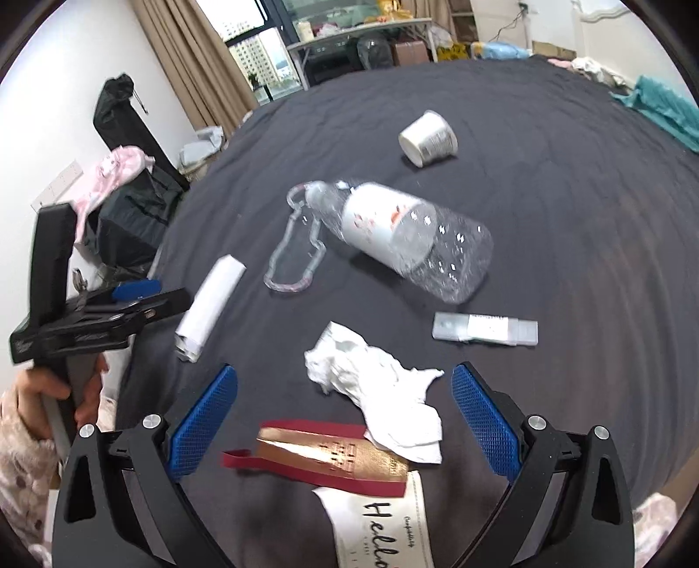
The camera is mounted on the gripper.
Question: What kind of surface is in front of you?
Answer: It is a broad surface covered with dark grey fabric, like a bed, in a lived-in room.

Question: Which one is more in the foreground, pixel (217, 372) or pixel (154, 378)?
Answer: pixel (217, 372)

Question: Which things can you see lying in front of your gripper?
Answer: I can see a clear plastic bottle with a loop at its neck, a paper cup, a crumpled tissue, a white tube-like item, a small translucent case, a red and gold wrapper and a printed paper label.

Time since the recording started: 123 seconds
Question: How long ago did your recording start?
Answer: 123 seconds ago

Question: Which is nearer to the camera, would you say: the crumpled white tissue near (380, 389) or pixel (121, 289)?
Answer: the crumpled white tissue near (380, 389)

Question: Is pixel (469, 245) or pixel (486, 102) the nearer one?
Answer: pixel (469, 245)

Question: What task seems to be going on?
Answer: Perhaps picking up scattered litter

Question: Tell me the distance between the camera and pixel (212, 226).
Answer: 365 mm

